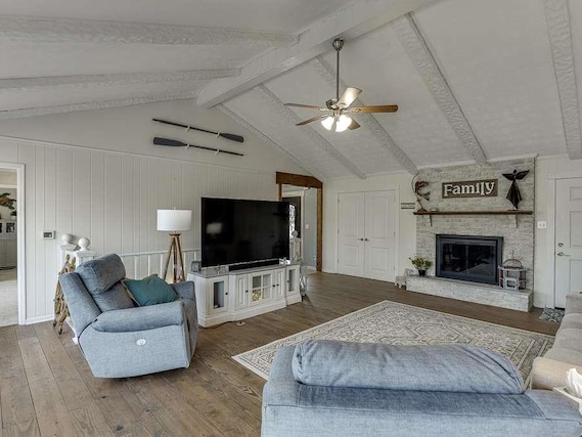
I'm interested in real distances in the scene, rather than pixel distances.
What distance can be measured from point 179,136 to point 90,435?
4.37 metres

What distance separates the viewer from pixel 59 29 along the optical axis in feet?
7.40

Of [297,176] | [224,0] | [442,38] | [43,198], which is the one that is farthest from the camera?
[297,176]

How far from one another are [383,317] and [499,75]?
329 cm

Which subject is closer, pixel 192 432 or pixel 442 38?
pixel 192 432

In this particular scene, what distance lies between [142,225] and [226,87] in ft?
8.05

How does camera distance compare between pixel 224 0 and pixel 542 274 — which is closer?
pixel 224 0

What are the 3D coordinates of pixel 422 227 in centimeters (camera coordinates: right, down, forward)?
(258, 18, 645)

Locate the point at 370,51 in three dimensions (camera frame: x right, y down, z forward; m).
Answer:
(0.94, -1.96, 3.87)

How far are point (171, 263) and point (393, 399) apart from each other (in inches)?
192

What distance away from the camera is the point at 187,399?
2.46 meters

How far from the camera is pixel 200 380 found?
9.02ft

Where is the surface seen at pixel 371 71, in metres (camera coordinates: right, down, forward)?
(1.02, -1.87, 4.17)

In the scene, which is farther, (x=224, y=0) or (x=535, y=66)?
(x=535, y=66)

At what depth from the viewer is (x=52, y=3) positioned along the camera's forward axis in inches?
79.7

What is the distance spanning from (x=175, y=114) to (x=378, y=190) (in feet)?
14.3

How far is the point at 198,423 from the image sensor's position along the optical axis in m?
2.19

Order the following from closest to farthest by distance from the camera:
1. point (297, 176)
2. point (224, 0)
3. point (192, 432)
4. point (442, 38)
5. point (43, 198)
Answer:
point (192, 432)
point (224, 0)
point (442, 38)
point (43, 198)
point (297, 176)

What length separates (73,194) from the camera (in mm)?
4386

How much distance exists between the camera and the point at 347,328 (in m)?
4.04

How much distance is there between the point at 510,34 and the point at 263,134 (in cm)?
424

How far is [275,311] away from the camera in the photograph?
4.75 meters

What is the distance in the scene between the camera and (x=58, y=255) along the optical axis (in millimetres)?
4287
